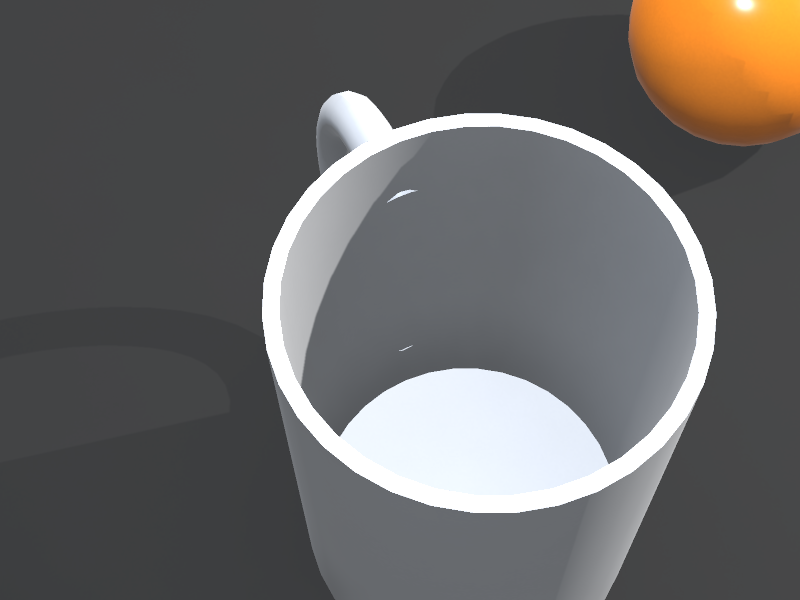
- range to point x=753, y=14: 33 centimeters
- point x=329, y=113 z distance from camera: 27 centimeters
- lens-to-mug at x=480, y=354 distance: 33 centimeters
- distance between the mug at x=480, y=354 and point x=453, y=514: 12 centimeters
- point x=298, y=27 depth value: 39 centimeters
